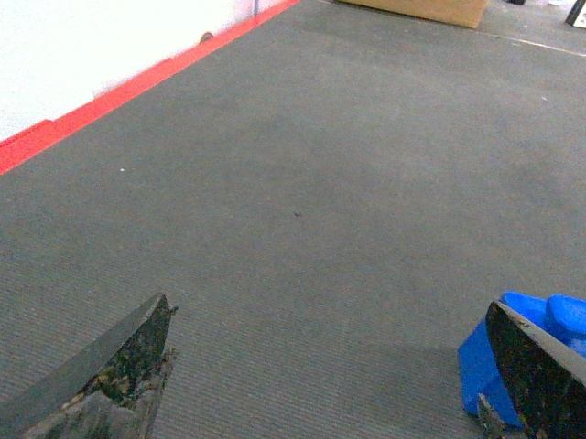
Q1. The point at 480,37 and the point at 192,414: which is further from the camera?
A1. the point at 480,37

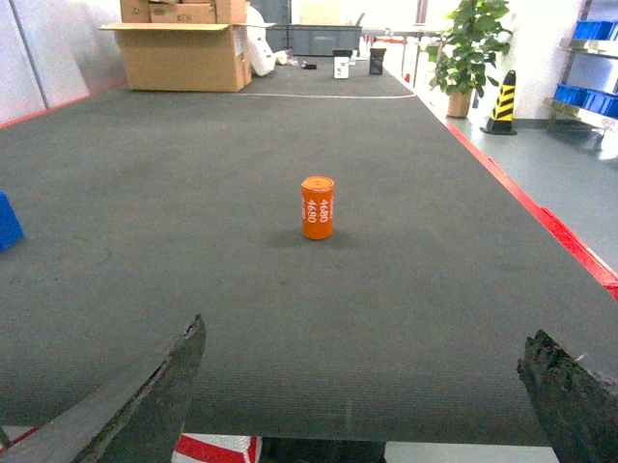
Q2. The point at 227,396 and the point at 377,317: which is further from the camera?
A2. the point at 377,317

